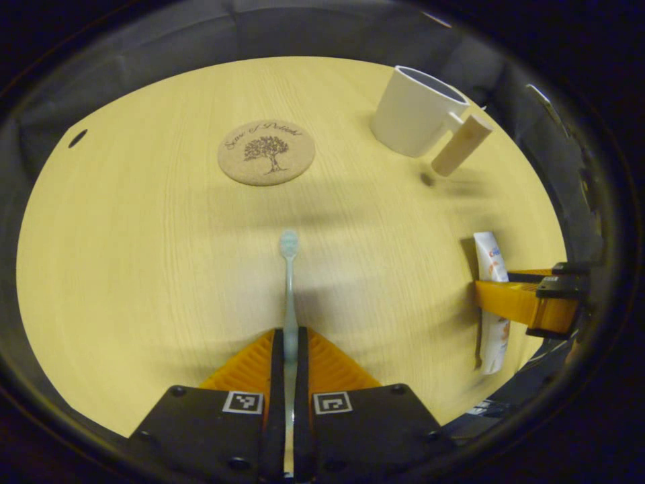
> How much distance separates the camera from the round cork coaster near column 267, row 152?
185 mm
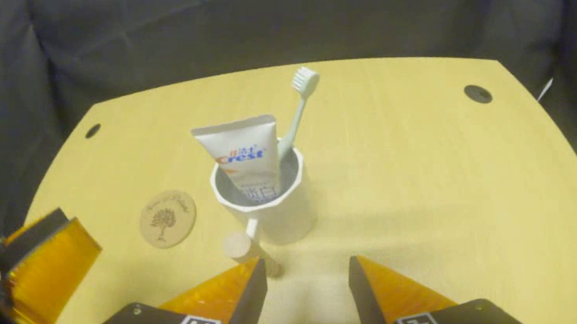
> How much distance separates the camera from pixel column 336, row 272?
213 mm
